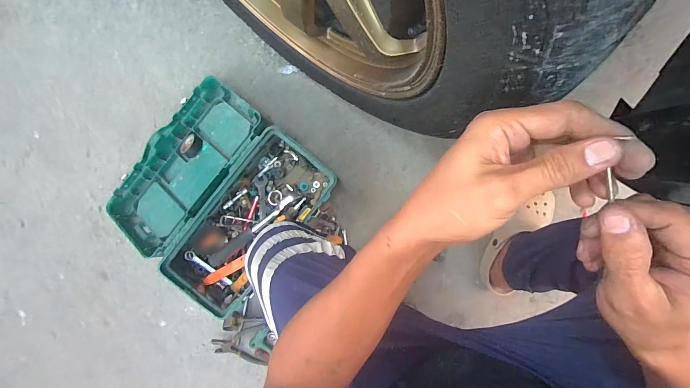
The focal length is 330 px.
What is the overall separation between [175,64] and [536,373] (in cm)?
86.4

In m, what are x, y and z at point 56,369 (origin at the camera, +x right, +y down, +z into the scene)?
(-0.665, 0.404, 0.758)

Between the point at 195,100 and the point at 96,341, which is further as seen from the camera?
the point at 96,341

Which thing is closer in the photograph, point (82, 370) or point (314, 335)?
point (314, 335)

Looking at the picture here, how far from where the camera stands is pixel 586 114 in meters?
0.19

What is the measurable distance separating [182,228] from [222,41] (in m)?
0.41

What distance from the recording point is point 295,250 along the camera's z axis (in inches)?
19.82

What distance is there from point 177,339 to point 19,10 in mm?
786

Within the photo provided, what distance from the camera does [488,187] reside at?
0.20 meters

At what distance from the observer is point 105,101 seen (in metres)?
0.71

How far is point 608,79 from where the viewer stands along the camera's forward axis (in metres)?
0.72

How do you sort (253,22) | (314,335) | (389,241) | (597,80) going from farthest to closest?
(597,80) > (253,22) > (314,335) > (389,241)

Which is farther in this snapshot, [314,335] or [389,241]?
[314,335]

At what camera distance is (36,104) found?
701mm

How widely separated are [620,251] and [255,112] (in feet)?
1.95

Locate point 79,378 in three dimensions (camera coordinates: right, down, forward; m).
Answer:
(-0.616, 0.429, 0.762)

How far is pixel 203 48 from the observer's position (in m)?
0.72

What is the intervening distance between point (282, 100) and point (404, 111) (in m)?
0.34

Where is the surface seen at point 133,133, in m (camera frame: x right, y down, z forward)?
(-0.467, -0.133, 0.724)

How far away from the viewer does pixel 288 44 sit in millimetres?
634

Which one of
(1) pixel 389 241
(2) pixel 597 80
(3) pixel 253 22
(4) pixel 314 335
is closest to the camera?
(1) pixel 389 241

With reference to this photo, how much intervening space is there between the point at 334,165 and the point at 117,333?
2.103 ft

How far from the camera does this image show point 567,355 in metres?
0.41
